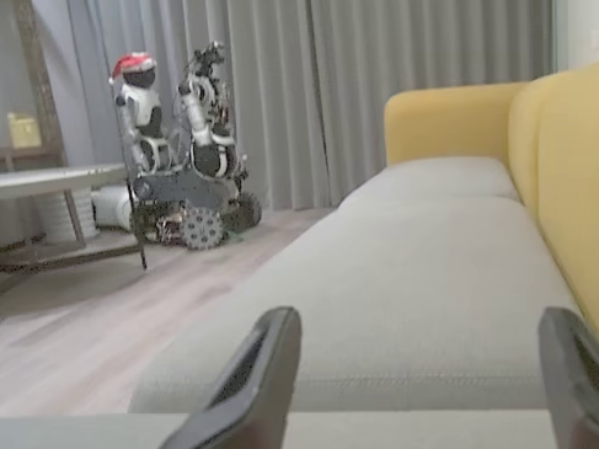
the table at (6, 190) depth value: 7.2 ft
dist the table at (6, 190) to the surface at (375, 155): 7.1 ft
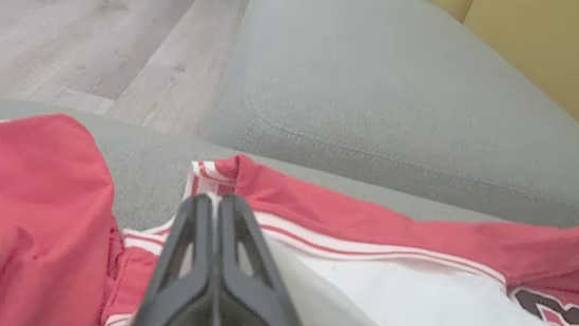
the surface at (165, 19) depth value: 6.3 ft
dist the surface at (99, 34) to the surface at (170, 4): 1.9 ft
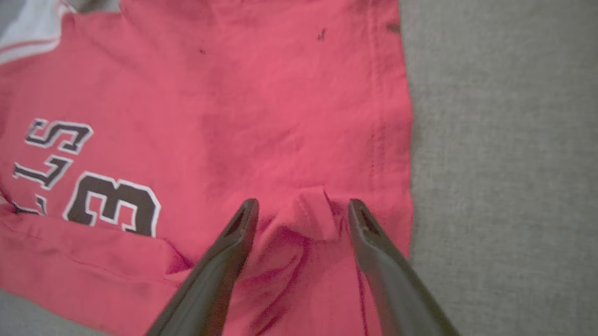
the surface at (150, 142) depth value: 0.5 ft
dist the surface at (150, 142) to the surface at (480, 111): 0.7 ft
